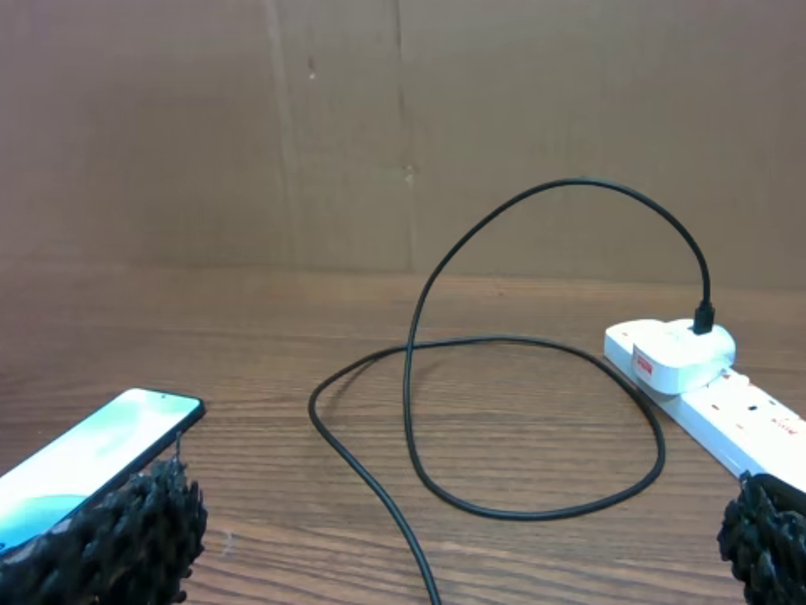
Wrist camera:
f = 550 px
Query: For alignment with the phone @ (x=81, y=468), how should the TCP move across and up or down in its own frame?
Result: It's 26.1 centimetres to the left and 17.5 centimetres down.
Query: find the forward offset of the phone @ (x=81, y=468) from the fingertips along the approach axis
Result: Estimated 20.2 centimetres.
